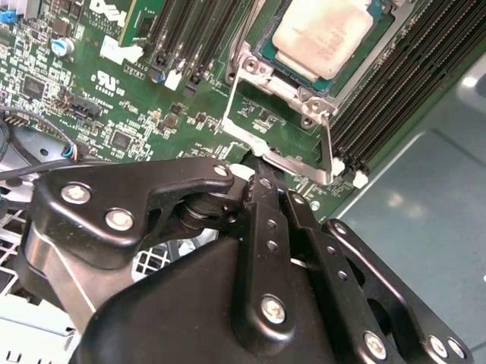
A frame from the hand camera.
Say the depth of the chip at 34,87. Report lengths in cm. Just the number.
18.2

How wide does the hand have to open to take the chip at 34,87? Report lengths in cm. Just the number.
1.2

